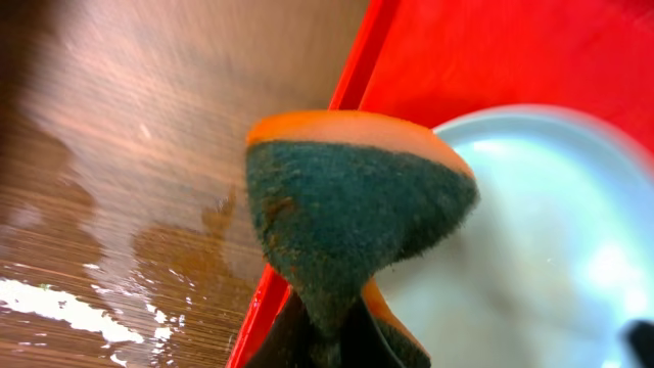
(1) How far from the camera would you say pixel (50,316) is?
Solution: About 14.3 centimetres.
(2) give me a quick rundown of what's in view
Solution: The gripper is holding a dark green and orange sponge-like piece in the middle of the frame. Behind it on the right is a round white dish on a red tray or mat. The left side is a brown wooden surface with some liquid spilled on it.
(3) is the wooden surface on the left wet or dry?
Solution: wet, with puddles
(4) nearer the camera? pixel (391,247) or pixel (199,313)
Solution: Pixel (391,247).
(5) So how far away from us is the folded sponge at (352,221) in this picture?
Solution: About 7.2 centimetres.
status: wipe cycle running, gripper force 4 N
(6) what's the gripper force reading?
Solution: The gripper force is 4 N.
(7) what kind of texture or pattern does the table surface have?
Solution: It has a brown wood-grain pattern with shiny wet patches on it.
